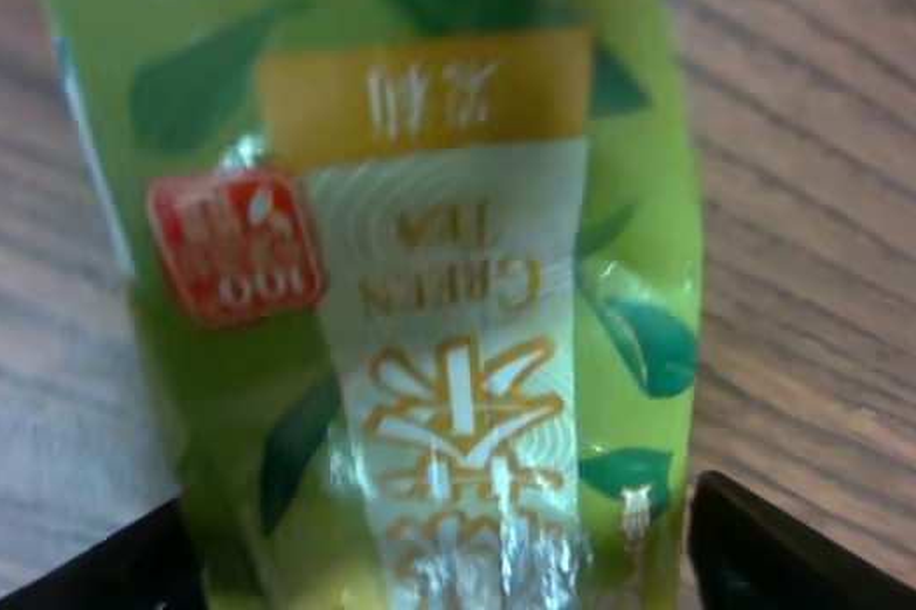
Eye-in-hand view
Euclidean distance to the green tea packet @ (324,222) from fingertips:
55 millimeters
